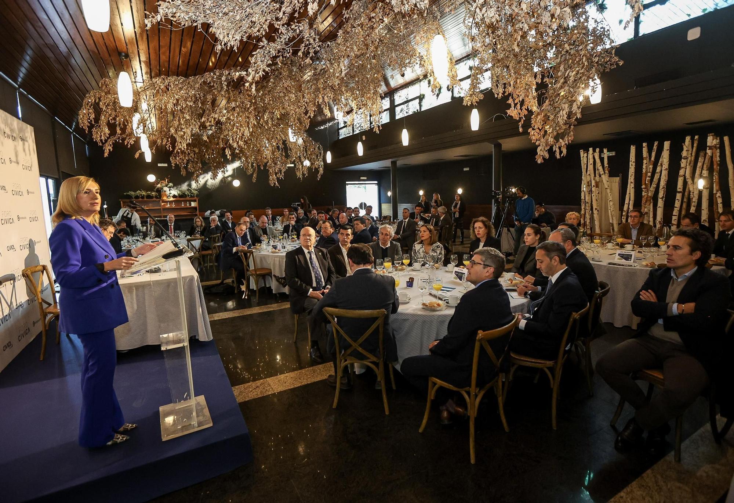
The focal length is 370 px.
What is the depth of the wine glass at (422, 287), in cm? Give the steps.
Endpoints: (423, 277), (421, 302)
Physical size ~ 23.8 cm
Apparent size = sqrt((423 - 421)**2 + (302 - 277)**2) = 25 px
Depth = focal length * physical size / apparent size = 370 * 23.8 / 25 = 352.2 cm
